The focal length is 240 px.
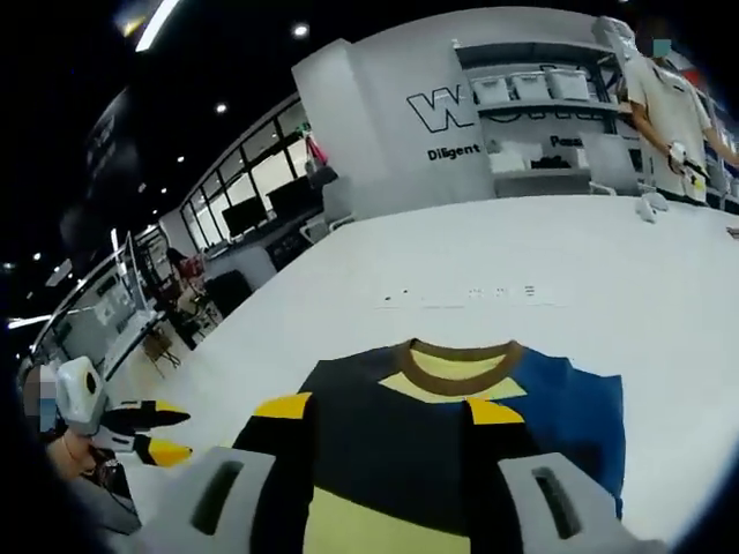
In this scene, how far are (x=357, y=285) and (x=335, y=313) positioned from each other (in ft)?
0.305

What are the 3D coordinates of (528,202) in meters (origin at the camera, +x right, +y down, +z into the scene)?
(0.468, -0.279, 0.650)

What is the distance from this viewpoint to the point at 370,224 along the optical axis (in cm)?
93.2

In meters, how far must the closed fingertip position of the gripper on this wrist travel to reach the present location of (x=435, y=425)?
0.099

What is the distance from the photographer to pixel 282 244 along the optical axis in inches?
81.48

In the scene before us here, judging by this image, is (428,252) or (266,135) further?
(266,135)

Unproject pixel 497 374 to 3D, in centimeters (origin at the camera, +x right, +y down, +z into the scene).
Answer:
(11.6, 8.7, 21.7)

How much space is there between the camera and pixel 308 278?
2.050 ft

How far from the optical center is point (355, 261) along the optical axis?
2.038 feet

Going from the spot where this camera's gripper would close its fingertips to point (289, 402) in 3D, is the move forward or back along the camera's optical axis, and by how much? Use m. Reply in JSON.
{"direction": "back", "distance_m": 0.040}

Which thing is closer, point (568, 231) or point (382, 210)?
point (568, 231)

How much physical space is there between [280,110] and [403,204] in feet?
8.151

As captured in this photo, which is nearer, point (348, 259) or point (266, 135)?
point (348, 259)

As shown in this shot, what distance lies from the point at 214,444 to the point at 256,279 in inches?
84.62

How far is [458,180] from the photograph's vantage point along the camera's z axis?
221.8 centimetres

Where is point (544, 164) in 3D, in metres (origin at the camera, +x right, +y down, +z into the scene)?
(1.262, -0.976, 1.413)

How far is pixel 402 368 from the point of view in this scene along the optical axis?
266 millimetres

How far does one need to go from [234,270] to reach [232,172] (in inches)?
108.51

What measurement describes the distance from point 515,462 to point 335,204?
2302 mm

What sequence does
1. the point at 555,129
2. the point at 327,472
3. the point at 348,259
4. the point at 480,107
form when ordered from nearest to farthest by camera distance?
the point at 327,472 → the point at 348,259 → the point at 480,107 → the point at 555,129

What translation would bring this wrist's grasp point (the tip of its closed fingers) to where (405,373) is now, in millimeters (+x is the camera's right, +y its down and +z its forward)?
(14, 39, 132)

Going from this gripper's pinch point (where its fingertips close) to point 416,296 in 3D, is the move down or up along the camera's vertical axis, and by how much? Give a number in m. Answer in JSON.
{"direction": "up", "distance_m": 0.044}

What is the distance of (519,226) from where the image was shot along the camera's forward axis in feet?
1.679

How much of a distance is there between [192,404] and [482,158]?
2630 mm

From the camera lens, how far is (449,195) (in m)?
2.320

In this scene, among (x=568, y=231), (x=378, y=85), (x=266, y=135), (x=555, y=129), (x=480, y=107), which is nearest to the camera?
(x=568, y=231)

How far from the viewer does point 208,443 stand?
22.0 cm
